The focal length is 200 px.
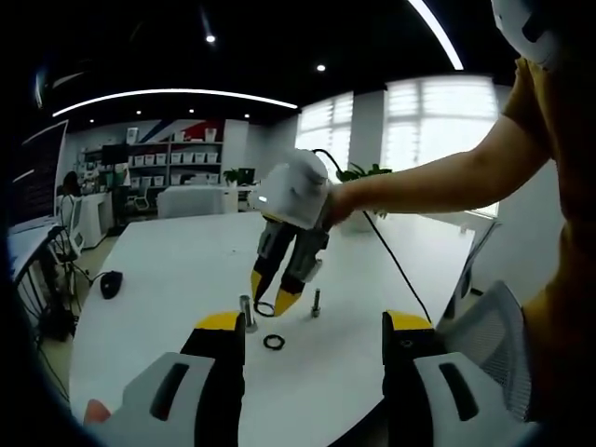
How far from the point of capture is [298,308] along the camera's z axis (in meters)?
0.380

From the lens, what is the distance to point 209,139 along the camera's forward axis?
4276 millimetres

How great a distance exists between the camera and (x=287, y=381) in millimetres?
211

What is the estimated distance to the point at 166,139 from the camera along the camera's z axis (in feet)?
11.299

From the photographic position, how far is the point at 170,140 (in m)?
3.526

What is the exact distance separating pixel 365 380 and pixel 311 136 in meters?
4.134

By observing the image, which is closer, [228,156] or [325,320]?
[325,320]

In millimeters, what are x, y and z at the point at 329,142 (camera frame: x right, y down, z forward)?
(428, -1588, 3397)

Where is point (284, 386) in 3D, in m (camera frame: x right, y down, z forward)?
(-0.029, 0.213, 0.201)

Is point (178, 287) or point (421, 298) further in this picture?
point (421, 298)

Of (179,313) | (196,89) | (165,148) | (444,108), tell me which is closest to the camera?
(179,313)

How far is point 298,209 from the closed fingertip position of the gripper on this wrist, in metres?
0.107

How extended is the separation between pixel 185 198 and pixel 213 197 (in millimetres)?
191

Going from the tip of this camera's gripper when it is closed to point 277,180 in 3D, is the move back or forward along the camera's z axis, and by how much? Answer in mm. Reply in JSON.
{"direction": "forward", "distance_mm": 73}

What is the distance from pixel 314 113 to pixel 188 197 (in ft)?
11.658

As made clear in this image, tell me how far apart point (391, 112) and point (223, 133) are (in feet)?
13.544

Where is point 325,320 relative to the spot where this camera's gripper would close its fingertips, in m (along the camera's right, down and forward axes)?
(0.034, 0.119, 0.234)

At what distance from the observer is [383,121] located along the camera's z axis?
236.4 centimetres

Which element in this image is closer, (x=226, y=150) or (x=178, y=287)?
(x=178, y=287)

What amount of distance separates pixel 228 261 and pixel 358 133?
289.2 centimetres

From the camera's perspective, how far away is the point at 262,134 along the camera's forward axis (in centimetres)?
514.6

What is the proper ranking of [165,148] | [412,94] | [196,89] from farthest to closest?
1. [165,148]
2. [196,89]
3. [412,94]

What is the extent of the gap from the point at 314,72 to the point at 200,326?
12.730 feet

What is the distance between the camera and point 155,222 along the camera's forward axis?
2.759ft

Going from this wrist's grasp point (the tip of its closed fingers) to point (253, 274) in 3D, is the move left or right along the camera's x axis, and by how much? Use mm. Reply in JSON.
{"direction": "left", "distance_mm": 76}

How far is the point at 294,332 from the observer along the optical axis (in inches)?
12.28

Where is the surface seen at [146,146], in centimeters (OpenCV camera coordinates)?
(-371.7, -191.3, 317.7)
